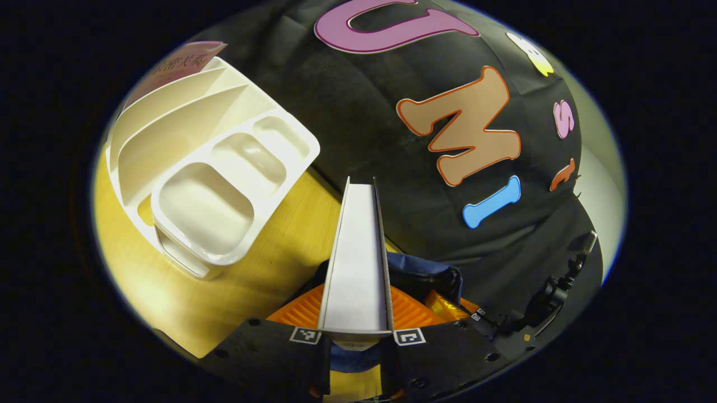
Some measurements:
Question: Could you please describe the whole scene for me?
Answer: This is a round, wide-angle view of a light wooden surface with a white compartmented organizer on the left. Black material with colorful letters on it covers much of the upper and right side. A gripper with orange ribbed parts reaches in from the bottom, with a long pale channel-shaped piece in the middle.

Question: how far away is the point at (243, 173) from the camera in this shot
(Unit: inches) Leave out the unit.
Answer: 7.2

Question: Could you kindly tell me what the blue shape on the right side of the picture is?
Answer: It is a blue letter I.

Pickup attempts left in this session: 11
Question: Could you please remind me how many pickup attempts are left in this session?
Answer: There are 11 pickup attempts left in this session.

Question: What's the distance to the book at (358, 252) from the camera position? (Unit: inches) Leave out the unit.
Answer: 4.7

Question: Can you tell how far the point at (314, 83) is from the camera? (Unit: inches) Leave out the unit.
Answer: 11.8

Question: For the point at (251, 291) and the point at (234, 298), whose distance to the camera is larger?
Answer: point at (251, 291)

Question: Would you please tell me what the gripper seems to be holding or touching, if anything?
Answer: A long, pale channel-shaped piece sits between the gripper's orange parts, though I can't tell for sure whether it is being held.

